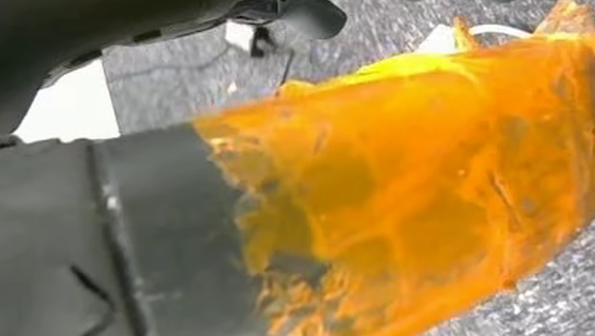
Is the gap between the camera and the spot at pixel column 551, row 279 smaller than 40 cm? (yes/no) No
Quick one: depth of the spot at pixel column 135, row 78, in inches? The camera is 58.0 in from the spot at pixel column 135, row 78.
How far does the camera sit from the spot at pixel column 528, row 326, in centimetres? Looks like 68.7 cm.
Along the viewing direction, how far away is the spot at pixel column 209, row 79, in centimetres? It's 123.0 cm away.
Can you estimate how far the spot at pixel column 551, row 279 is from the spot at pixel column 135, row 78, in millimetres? Just about 1076 mm.
